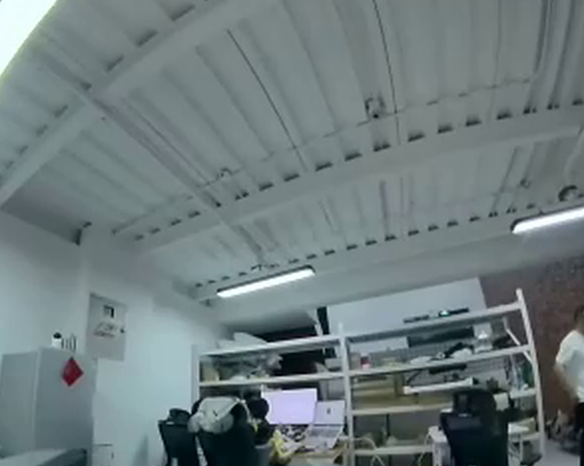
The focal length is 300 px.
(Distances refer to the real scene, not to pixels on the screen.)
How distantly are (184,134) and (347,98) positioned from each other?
1328mm

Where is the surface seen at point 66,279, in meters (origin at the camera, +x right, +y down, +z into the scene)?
(-2.206, 0.401, 2.400)

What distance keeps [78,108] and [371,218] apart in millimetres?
3255

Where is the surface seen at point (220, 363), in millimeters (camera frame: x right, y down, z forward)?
(-754, 1469, 3125)

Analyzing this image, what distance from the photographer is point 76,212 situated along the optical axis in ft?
8.601

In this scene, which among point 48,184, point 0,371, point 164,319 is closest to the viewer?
point 0,371

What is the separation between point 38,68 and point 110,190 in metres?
1.317

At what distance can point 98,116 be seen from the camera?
1.770 metres

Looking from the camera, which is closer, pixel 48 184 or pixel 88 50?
pixel 88 50

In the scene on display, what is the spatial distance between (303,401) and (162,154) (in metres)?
2.575

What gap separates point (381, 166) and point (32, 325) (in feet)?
11.473

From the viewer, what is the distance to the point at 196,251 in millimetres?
3706

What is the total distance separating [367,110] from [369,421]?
2661 mm

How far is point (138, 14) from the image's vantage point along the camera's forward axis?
151.1 centimetres

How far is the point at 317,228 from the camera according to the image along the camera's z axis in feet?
12.544

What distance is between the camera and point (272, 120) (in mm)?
2494

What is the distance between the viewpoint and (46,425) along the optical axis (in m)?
1.196

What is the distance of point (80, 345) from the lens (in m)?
2.177

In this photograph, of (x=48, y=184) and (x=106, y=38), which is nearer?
(x=106, y=38)

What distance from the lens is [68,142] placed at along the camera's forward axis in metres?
1.836

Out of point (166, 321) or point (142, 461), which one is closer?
point (142, 461)

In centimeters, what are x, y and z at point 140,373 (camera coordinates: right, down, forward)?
(-158.3, 151.7, 272.2)

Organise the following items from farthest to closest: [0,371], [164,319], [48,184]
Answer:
[164,319] → [48,184] → [0,371]
